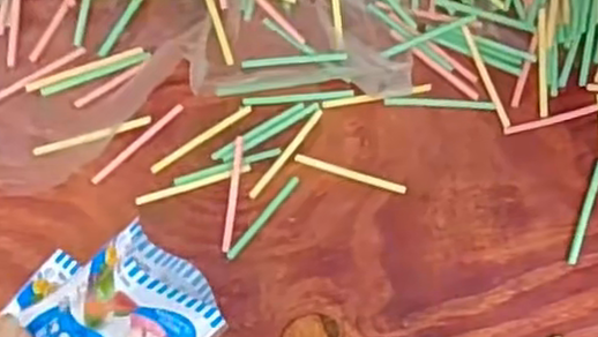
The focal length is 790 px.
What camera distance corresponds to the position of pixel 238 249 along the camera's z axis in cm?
41.9

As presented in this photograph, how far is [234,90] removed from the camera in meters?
0.431

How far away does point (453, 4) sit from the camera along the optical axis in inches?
17.69

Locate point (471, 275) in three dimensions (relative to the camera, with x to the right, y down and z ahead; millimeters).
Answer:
(94, 58, 425)

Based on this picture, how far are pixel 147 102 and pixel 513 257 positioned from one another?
0.708ft

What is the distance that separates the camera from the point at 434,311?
421mm

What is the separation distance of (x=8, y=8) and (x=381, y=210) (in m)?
0.226

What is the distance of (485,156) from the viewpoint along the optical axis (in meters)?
0.439

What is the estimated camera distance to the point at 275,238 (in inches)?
16.62

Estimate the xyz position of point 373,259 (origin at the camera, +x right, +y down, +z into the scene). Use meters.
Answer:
(0.040, 0.049, 0.424)

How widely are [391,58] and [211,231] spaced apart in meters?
0.138

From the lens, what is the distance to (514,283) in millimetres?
427

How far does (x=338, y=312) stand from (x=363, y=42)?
0.487 ft

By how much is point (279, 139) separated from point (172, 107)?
6.0cm

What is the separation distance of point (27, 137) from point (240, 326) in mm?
151

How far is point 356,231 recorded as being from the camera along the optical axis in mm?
425

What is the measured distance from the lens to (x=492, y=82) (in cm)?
44.3

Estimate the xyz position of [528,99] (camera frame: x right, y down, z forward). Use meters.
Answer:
(0.130, -0.039, 0.444)
